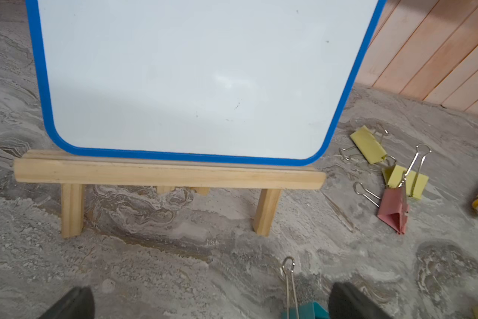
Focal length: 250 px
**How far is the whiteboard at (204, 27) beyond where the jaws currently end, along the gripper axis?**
3.9 in in the pointing direction.

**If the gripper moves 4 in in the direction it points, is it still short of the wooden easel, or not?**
no

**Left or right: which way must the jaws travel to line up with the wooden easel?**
It's left for the wooden easel.

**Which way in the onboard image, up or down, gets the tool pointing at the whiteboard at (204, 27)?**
It has to go up to point at the whiteboard at (204, 27).

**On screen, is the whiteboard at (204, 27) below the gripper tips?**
No.

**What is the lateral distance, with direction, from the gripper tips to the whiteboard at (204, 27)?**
Roughly 0.2 in left.

